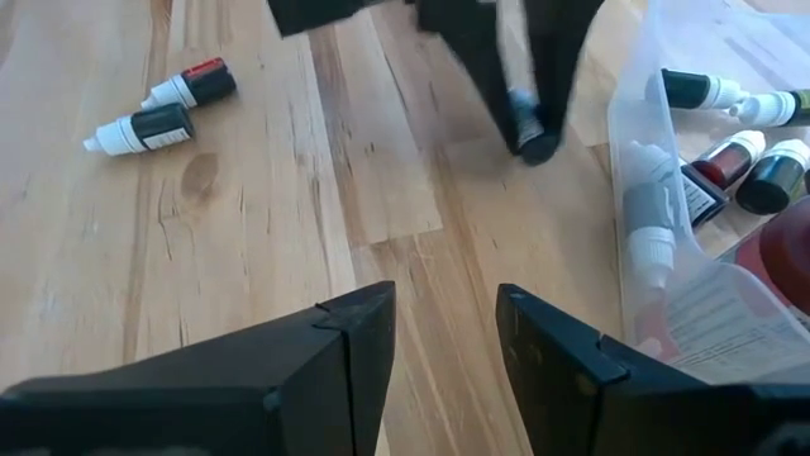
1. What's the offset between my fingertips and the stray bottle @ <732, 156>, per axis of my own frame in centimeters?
right: 13.5; up: 2.2; forward: 9.1
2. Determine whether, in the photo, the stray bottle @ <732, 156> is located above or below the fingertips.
above
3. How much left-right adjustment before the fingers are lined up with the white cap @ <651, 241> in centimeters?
right: 8.4
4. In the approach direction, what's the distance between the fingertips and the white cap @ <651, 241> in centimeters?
5.6
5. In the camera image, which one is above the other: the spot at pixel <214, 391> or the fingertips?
the fingertips
